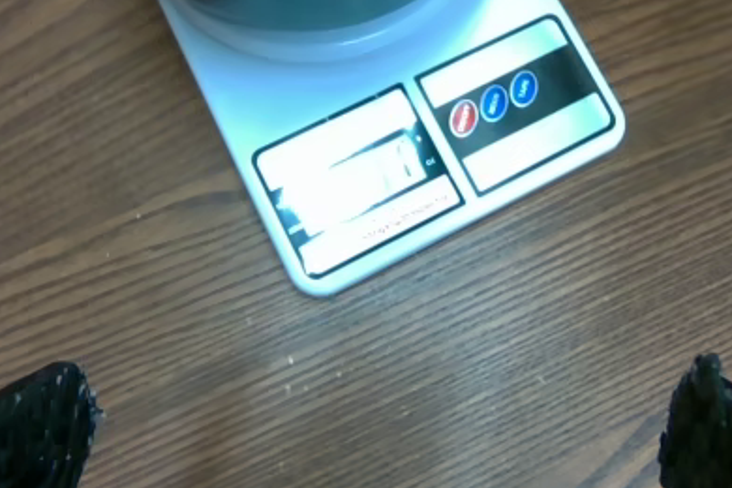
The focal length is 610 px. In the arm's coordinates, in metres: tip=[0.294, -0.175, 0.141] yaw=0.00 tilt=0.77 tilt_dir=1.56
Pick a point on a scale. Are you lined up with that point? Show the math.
Scale: pixel (402, 119)
Going straight down, the gripper lands at: (380, 390)
Offset right in the picture ≈ 0.007 m
Offset up in the picture ≈ 0.105 m
Picture right, in the arm's axes = (cos(yaw), sin(yaw)) = (cos(0.00), sin(0.00)) = (1.000, 0.000)
Picture up, in the arm's axes = (-sin(yaw), cos(yaw)) = (0.000, 1.000)
Move = offset right · picture right + offset up · picture up = 0.007 · (1.000, 0.000) + 0.105 · (0.000, 1.000) = (0.007, 0.105) m
Target = tip + move = (0.294, -0.175) + (0.007, 0.105) = (0.301, -0.070) m
Distance to move = √(0.007² + 0.105²) = 0.105 m
Lined up (within 0.02 m)? 0.105 ≥ 0.02, so no
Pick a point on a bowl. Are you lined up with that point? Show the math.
Bowl: pixel (323, 0)
Going straight down, the gripper lands at: (380, 390)
Offset right in the picture ≈ -0.020 m
Offset up in the picture ≈ 0.115 m
Picture right, in the arm's axes = (cos(yaw), sin(yaw)) = (cos(0.00), sin(0.00)) = (1.000, 0.000)
Picture up, in the arm's axes = (-sin(yaw), cos(yaw)) = (0.000, 1.000)
Move = offset right · picture right + offset up · picture up = -0.020 · (1.000, 0.000) + 0.115 · (0.000, 1.000) = (-0.020, 0.115) m
Target = tip + move = (0.294, -0.175) + (-0.020, 0.115) = (0.274, -0.060) m
Distance to move = √((-0.020)² + 0.115²) = 0.117 m
Lined up (within 0.02 m)? 0.117 ≥ 0.02, so no
